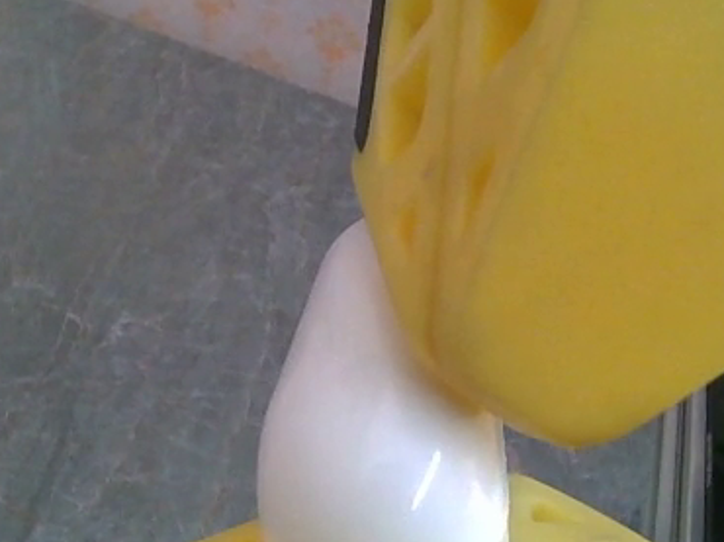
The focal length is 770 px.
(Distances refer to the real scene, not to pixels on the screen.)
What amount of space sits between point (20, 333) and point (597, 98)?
0.467 meters

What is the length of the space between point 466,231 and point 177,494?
1.244 ft

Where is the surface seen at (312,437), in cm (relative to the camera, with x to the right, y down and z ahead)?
(-0.4, 1.3, 6.1)

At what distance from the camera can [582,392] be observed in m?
0.055

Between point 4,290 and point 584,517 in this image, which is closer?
point 584,517

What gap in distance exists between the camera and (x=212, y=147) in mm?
639

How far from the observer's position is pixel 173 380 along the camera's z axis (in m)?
0.454

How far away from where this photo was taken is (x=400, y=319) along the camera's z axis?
0.064 m

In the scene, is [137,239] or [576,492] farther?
[137,239]

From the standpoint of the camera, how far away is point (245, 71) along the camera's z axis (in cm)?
74.7

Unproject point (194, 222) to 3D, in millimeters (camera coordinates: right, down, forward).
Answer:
(-122, -36, 564)

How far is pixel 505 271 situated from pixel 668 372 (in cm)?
1.4

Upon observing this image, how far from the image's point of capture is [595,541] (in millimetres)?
73

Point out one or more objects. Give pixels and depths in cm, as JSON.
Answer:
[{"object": "white charging case", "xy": [378, 476], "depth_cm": 5.9}]

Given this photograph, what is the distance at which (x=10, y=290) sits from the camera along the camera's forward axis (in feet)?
1.578

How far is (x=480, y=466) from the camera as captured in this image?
63 mm

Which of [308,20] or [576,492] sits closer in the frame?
[576,492]

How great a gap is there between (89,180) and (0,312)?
144 millimetres
